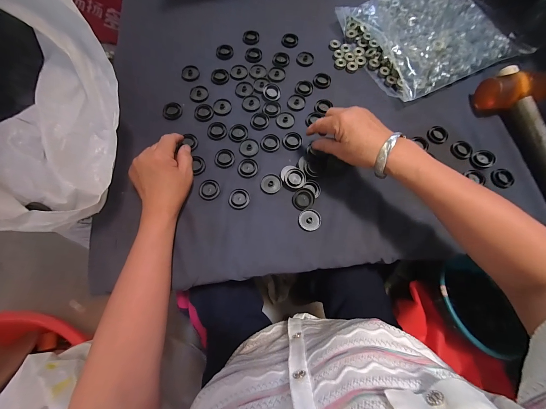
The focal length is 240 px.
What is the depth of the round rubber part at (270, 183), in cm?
39.4
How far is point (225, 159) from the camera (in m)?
0.406
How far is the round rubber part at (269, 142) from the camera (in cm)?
41.9
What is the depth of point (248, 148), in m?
0.412
